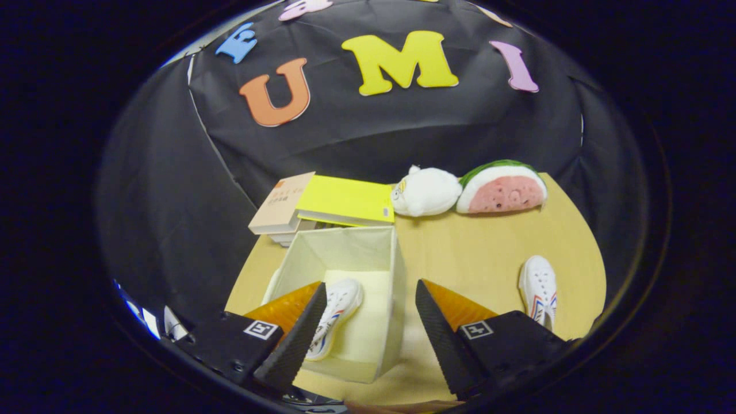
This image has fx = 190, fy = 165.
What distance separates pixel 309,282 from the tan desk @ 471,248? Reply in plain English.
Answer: The distance separating pixel 309,282 and the tan desk @ 471,248 is roughly 379 mm.
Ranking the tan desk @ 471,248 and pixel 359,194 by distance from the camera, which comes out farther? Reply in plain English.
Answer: Of the tan desk @ 471,248 and pixel 359,194, the one with the larger depth is pixel 359,194.
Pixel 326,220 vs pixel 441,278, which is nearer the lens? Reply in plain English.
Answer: For pixel 326,220 versus pixel 441,278, closer to the camera is pixel 441,278.
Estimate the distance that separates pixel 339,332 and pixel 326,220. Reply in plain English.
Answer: A straight line from pixel 339,332 to pixel 326,220 would be 312 mm long.
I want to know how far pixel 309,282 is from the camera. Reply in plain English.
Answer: The picture puts pixel 309,282 at a depth of 342 mm.
